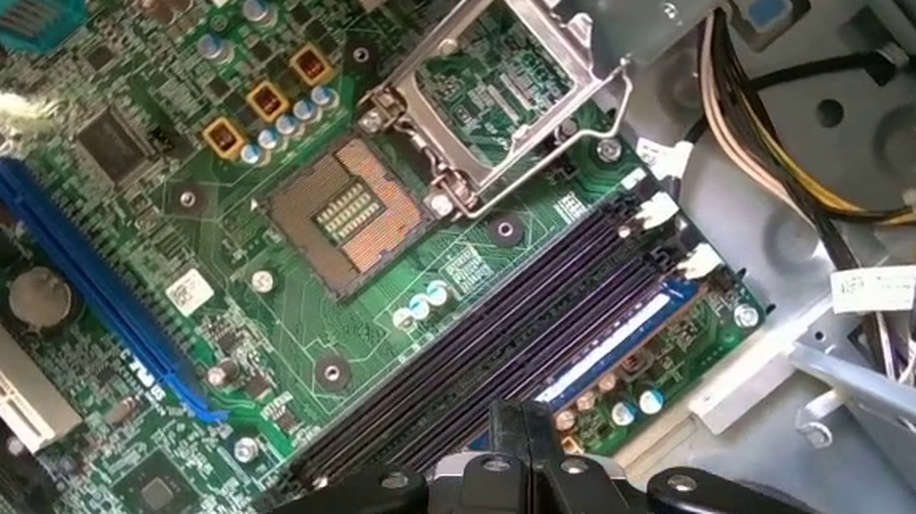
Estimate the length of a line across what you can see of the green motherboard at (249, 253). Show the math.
True size ≈ 15.5 cm
Opposite edges: (63, 45), (372, 389)
Size in the image = sqrt((372 - 63)^2 + (389 - 45)^2) = 462 px
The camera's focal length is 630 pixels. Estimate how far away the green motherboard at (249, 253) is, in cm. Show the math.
Distance = focal length * true size / size in the image = 630 * 15.5 / 462 = 21.1 cm
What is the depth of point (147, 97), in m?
0.209
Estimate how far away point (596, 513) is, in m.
0.098
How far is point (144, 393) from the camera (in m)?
0.211
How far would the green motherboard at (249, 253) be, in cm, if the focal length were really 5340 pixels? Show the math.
Distance = focal length * true size / size in the image = 5340 * 15.5 / 462 = 179.2 cm
